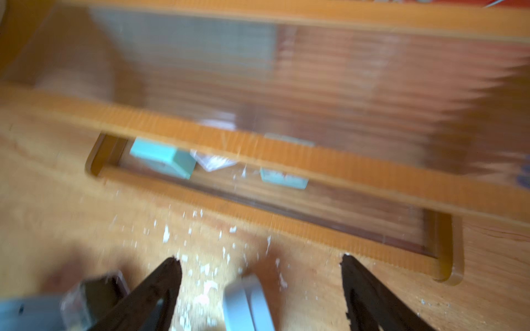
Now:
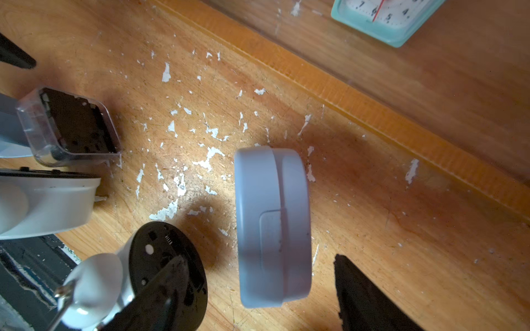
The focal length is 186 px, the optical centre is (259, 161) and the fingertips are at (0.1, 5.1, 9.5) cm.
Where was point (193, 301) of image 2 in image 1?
out of view
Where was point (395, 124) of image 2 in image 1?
[319, 233]
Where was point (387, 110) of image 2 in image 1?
[311, 226]
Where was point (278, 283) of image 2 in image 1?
out of view
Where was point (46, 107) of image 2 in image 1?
[85, 298]
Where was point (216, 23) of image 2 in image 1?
[197, 199]
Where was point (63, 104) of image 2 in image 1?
[94, 290]
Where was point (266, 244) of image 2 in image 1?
out of view
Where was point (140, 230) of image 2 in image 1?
out of view
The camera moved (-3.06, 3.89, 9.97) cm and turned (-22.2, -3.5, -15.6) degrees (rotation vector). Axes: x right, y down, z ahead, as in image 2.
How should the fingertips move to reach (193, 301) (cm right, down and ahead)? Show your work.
Same point in image 1: out of view, so can't triangulate
Depth by eye ≈ 15.2 cm
Right of the camera ≈ -5.4 cm
Down from the camera ≈ 10.7 cm
Offset = (right, down, depth) − fingertips = (-5.4, 10.7, 15.2) − (0.1, 5.1, 9.5) = (-5.5, 5.6, 5.7) cm
Between the fingers? no
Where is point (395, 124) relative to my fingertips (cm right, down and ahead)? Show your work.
Same point in image 1: (319, 233)
Lens distortion: small
Corrected for the turn = (319, 233) rotated by (22.2, 3.5, 15.6) degrees = (315, 173)
Disparity in x = 315 − 395 = -80 px
Pixels from centre = 315 − 259 = 56 px
Depth = (focal length × move right − pixels from centre × move ahead) ÷ disparity = (186 × (-3.06) − 56 × 9.97) ÷ (-80) = (-569.16 − 558.32) ÷ (-80) = -1127.48 ÷ (-80) = 14.1 cm
Right of the camera ≈ 10.4 cm
Down from the camera ≈ -2.6 cm
Offset = (right, down, depth) − fingertips = (10.4, -2.6, 14.1) − (0.1, 5.1, 9.5) = (10.3, -7.7, 4.6) cm
Between the fingers? no
